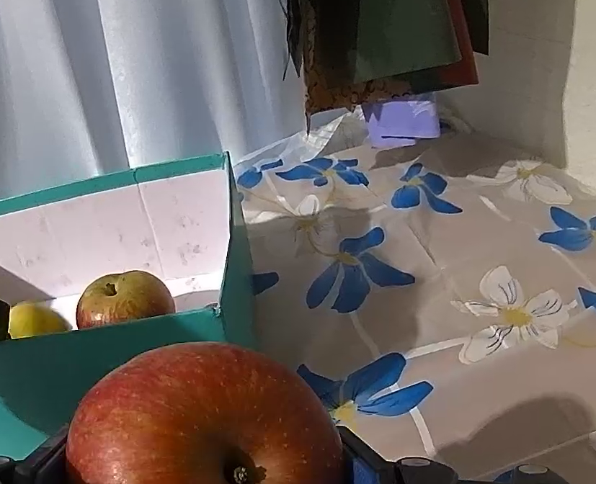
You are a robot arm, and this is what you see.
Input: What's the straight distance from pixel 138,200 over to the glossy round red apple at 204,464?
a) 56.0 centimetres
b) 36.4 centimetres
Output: b
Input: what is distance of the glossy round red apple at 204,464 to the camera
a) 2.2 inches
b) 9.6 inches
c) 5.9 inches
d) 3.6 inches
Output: d
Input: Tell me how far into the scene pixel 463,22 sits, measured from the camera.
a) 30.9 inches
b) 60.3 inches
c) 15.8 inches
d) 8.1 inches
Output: c
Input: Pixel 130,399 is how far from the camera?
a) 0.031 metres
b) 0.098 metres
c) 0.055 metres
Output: b
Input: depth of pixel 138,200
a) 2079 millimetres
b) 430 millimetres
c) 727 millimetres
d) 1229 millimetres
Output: b
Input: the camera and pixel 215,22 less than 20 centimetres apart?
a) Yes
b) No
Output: b
